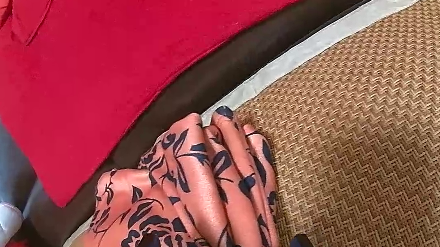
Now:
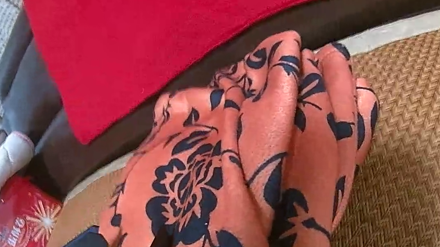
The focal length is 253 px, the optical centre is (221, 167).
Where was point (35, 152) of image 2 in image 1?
[23, 218]
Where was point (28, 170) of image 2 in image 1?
[21, 234]
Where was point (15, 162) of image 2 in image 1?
[8, 230]
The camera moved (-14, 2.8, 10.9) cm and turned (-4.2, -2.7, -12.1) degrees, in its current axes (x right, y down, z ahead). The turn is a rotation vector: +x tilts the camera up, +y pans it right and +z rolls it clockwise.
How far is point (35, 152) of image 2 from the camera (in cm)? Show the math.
Match in image 1: (23, 218)
Lens distortion: too large to triangulate
Depth ≈ 58.1 cm
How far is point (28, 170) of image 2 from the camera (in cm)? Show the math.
Match in image 1: (21, 234)
Lens distortion: too large to triangulate
Depth ≈ 55.7 cm
